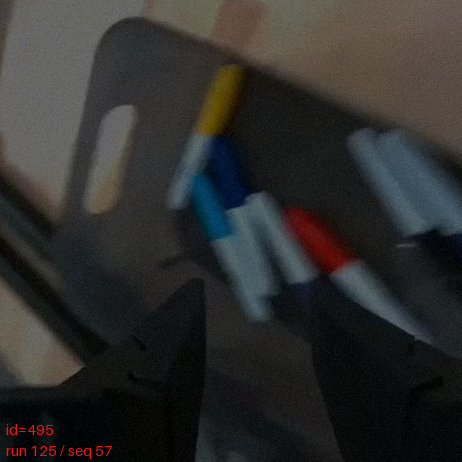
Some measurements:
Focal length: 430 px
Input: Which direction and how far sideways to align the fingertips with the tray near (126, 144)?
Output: left: 72 millimetres
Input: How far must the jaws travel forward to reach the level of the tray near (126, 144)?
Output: 183 millimetres
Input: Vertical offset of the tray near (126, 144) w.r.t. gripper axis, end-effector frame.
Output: up: 11 millimetres
